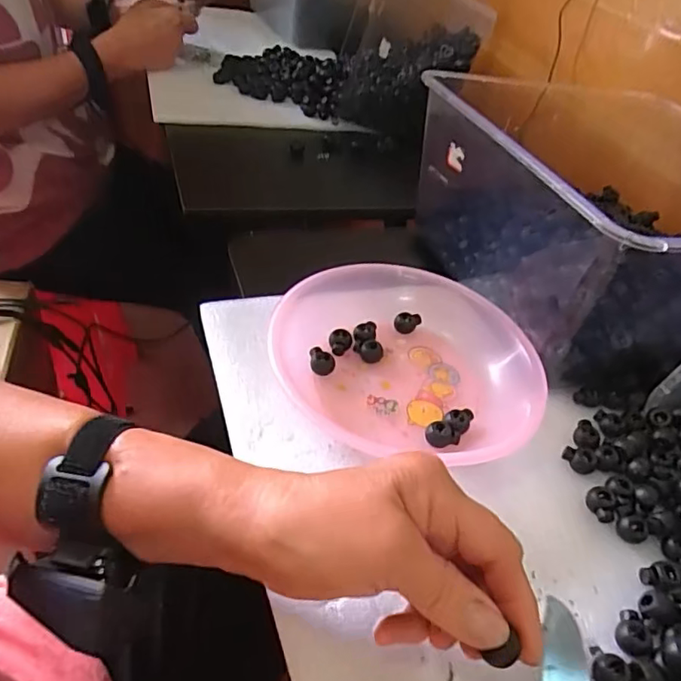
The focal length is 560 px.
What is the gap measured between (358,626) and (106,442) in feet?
0.519

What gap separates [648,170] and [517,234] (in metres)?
0.272

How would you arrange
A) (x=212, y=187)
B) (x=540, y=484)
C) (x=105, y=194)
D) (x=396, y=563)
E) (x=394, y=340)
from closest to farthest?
1. (x=396, y=563)
2. (x=540, y=484)
3. (x=394, y=340)
4. (x=212, y=187)
5. (x=105, y=194)

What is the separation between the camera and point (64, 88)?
2.282 feet

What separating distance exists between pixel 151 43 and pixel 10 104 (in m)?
0.201

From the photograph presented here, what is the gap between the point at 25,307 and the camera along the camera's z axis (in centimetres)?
78.2

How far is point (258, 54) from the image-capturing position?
0.879 meters

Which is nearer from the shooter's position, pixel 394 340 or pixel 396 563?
pixel 396 563

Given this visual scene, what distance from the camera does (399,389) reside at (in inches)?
16.03

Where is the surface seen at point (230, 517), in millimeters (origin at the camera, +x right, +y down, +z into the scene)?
(-48, 77, 246)

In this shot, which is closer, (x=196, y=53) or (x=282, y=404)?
(x=282, y=404)

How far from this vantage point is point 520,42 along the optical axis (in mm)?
882

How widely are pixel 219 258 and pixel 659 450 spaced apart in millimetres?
735

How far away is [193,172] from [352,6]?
527 mm

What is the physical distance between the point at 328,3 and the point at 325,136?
1.571 feet

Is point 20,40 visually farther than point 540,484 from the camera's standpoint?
Yes

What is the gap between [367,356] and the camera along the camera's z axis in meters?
0.424

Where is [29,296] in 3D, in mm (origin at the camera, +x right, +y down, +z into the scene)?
(-444, -63, 804)

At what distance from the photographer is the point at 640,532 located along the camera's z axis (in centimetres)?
34.3

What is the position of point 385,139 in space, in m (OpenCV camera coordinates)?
(0.059, -0.262, 0.738)

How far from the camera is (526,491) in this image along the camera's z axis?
14.73 inches

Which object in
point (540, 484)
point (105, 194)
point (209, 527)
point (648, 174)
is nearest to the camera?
point (209, 527)

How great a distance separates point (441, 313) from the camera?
0.460 m
